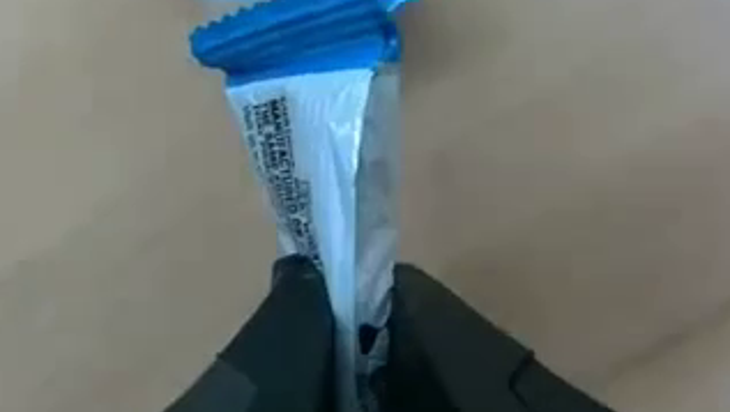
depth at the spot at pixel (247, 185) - 139 millimetres.
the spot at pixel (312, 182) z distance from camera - 98 millimetres.
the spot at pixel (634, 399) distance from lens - 143 millimetres.
